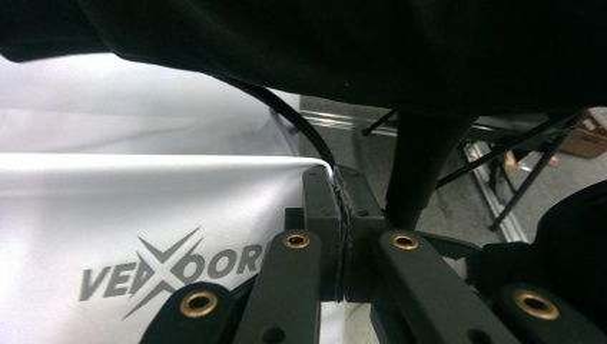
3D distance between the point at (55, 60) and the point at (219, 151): 183 mm
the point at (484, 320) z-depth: 50 mm
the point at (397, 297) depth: 62 mm
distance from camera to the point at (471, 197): 1193 mm
